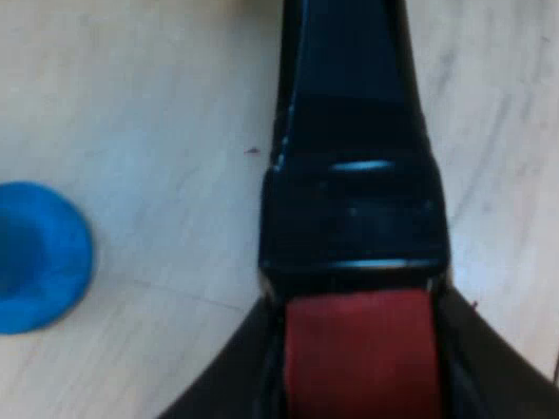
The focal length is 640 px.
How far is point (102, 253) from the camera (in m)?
0.223
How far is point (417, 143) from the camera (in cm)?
9.4
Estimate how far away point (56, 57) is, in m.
0.239
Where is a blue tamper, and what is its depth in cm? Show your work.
Location: (33, 255)
Edges: (42, 186), (42, 327)
Size in pixels = 327 − 186 = 141 px
Real size ≈ 4.6 cm
Depth = focal length × real size ÷ size in pixels = 640 × 4.6 ÷ 141 = 20.9 cm
